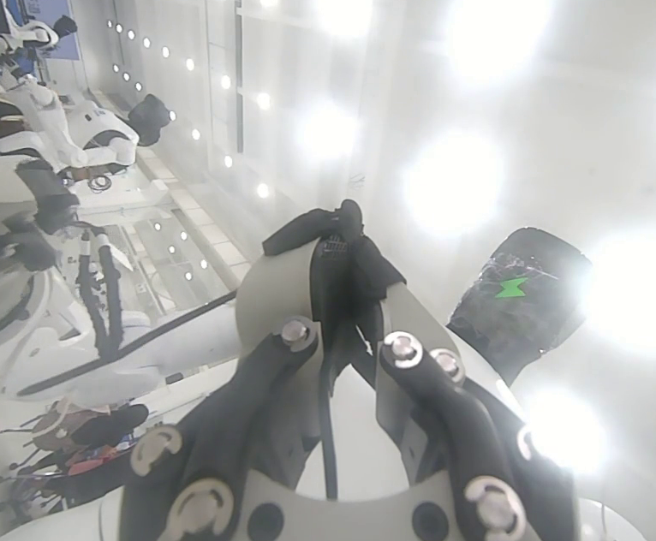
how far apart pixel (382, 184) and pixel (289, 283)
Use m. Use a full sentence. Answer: The real-world distance between pixel (382, 184) and pixel (289, 283) is approximately 4.402 meters.
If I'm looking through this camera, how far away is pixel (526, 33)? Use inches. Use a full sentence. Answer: The estimated depth of pixel (526, 33) from the camera is 108.3 inches.
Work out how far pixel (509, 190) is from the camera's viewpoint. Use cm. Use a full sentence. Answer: Relative to the camera, pixel (509, 190) sits at a depth of 317.8 centimeters.
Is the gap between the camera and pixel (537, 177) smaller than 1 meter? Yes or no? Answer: No
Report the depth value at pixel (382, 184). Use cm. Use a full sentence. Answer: The camera sees pixel (382, 184) at a depth of 434.5 centimeters.
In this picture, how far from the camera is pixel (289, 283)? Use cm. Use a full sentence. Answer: In camera coordinates, pixel (289, 283) has a depth of 11.5 centimeters.
